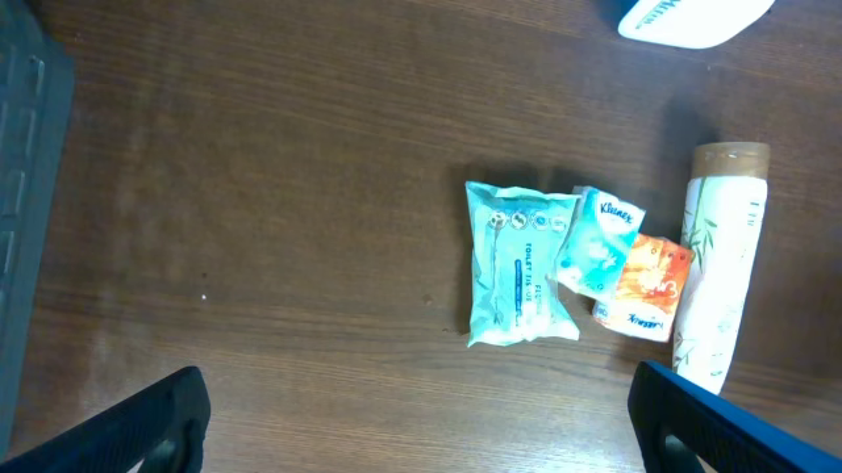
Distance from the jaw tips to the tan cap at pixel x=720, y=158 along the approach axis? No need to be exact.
Estimated 24 cm.
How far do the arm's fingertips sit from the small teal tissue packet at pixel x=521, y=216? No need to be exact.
My estimate: 23 cm.
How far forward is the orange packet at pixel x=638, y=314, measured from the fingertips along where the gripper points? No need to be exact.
20 cm along the approach axis.
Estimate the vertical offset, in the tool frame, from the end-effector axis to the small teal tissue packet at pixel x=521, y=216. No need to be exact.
Move the gripper 5 cm down.
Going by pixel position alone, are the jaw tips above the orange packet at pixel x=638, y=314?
Nope.
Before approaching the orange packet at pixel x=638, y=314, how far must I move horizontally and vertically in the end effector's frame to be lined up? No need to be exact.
The gripper should go 17 cm right and 12 cm down.
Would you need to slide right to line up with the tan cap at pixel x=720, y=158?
Yep
